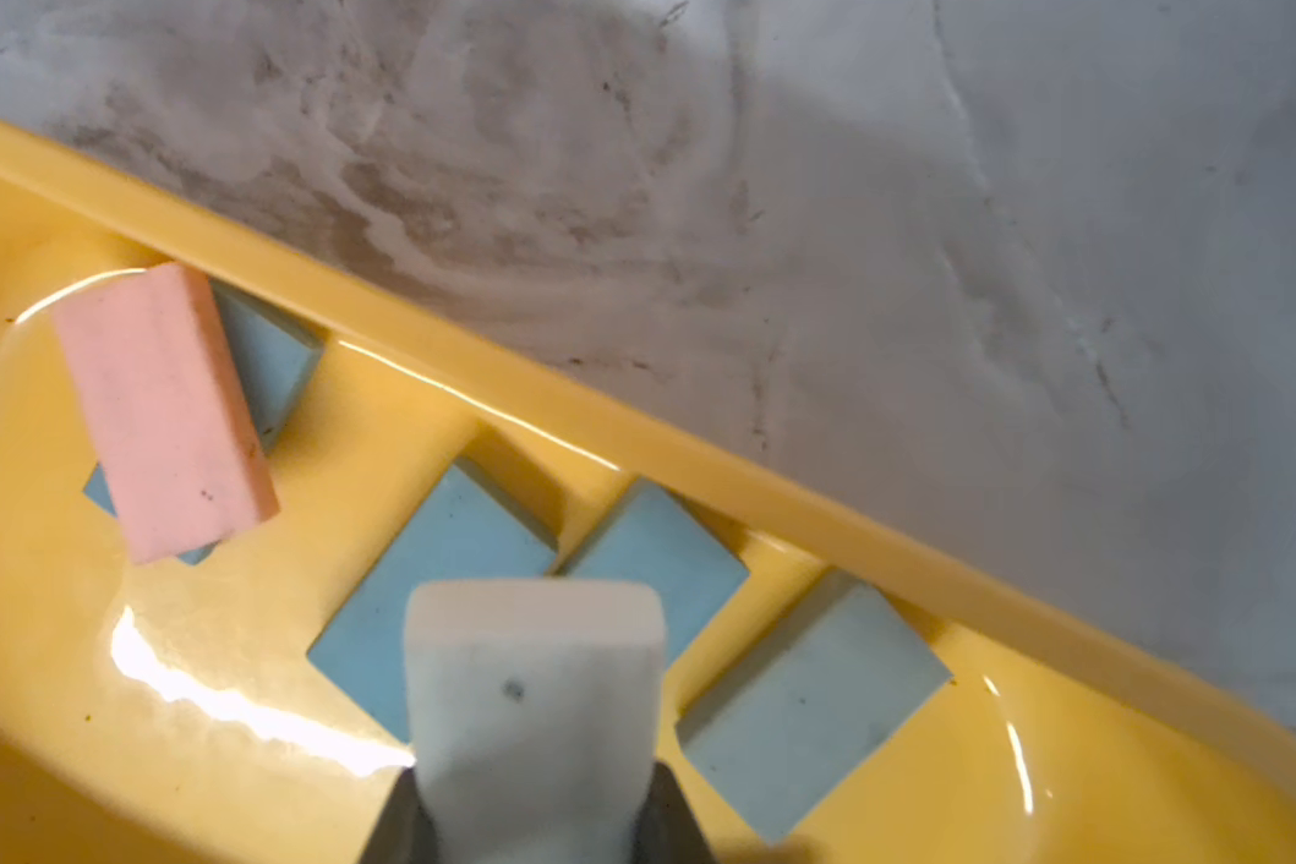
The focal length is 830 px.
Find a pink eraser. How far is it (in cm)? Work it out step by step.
Location: (149, 361)
Edges: (89, 435), (239, 386)
Size in the image = √((239 - 89)² + (435 - 386)²) = 158 px
Actual size ≈ 2.7 cm
Depth = focal length × actual size / size in the image = 830 × 2.7 / 158 = 14.2 cm
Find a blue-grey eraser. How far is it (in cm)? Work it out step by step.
Location: (842, 672)
Edges: (755, 647), (864, 760)
Size in the image = √((864 - 755)² + (760 - 647)²) = 157 px
Actual size ≈ 2.7 cm
Depth = focal length × actual size / size in the image = 830 × 2.7 / 157 = 14.3 cm
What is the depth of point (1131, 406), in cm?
15.2
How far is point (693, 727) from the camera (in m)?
0.149
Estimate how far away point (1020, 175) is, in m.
0.149
